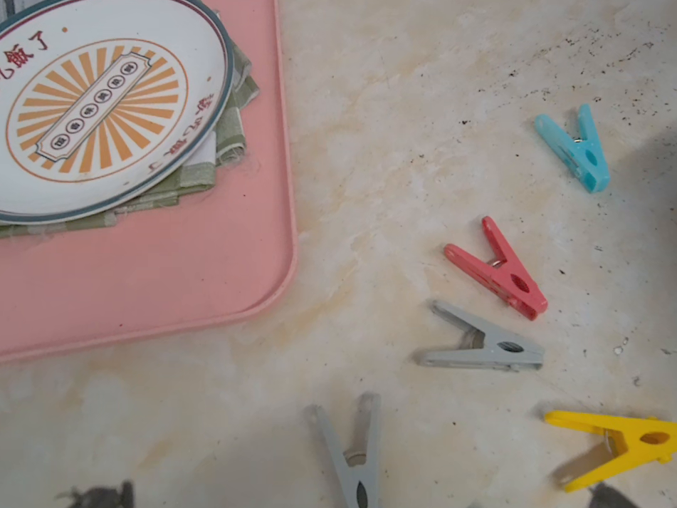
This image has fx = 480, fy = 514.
Query: distance from camera to pixel [216, 102], in centimetres? Digits only.
Result: 29.4
Query: How far away from the viewer does pixel [284, 100] sit, in centimetres? Digits only.
Result: 30.5
Query: Calculate the distance from pixel [539, 90] to pixel [284, 100]. I need it in centimetres. Digits only.
Result: 16.3
Query: Which of the two, pixel [211, 92] or pixel [622, 420], is further from the camera?
Result: pixel [211, 92]
Query: What's the camera depth reading for pixel [539, 90], in centimetres? Digits only.
Result: 30.1
Query: What's the depth of pixel [338, 402] in this frame, in centimetres? Digits only.
Result: 23.2
